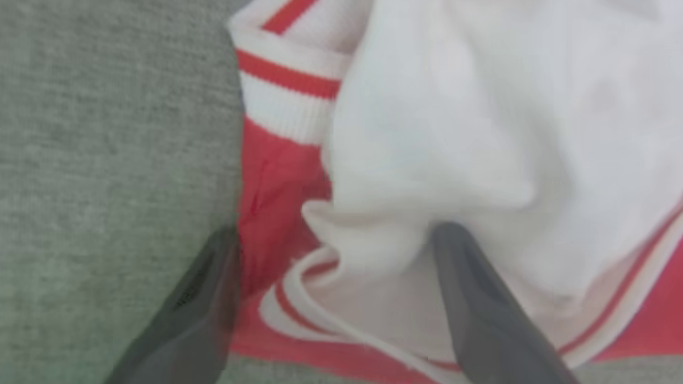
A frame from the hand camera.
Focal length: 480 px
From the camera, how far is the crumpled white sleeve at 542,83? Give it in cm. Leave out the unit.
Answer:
9
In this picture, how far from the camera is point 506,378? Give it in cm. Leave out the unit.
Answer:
7
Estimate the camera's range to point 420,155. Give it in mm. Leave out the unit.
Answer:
90
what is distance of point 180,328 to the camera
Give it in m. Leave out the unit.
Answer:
0.07
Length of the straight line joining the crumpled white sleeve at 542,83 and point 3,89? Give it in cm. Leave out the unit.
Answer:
9
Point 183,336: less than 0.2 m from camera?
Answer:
Yes
